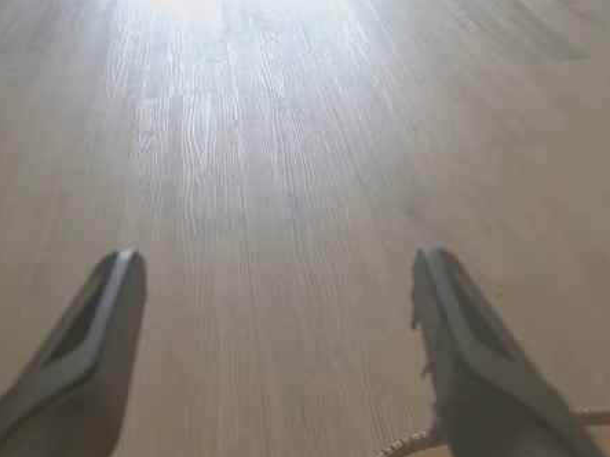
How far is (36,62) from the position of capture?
1471mm

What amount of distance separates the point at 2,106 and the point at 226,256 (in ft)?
2.255

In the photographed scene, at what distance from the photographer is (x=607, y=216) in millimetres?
944

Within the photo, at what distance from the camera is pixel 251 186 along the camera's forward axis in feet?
3.455

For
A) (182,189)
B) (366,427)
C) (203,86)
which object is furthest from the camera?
(203,86)

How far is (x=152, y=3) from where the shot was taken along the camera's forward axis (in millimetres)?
1742

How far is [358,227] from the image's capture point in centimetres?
95.9

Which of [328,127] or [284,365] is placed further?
[328,127]

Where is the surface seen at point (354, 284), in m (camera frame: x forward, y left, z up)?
(0.867, -0.062, -0.070)

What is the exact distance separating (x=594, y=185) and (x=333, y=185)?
0.387m

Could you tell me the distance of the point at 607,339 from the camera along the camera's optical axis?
771mm

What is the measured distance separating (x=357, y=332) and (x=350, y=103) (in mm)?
573

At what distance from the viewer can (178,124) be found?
1225 mm

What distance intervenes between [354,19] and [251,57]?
0.972 ft

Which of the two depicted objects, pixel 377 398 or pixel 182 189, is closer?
pixel 377 398

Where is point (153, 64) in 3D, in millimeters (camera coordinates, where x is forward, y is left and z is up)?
(1441, 330, 357)

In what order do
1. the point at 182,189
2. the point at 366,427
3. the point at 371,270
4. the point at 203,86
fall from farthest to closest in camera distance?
the point at 203,86, the point at 182,189, the point at 371,270, the point at 366,427

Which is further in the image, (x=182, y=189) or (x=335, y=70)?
(x=335, y=70)

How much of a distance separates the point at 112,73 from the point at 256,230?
64.4 cm

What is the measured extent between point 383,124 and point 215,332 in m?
0.539

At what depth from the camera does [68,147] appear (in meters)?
1.173

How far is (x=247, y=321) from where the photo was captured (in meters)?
0.827

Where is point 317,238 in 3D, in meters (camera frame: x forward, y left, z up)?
(0.944, -0.016, -0.014)
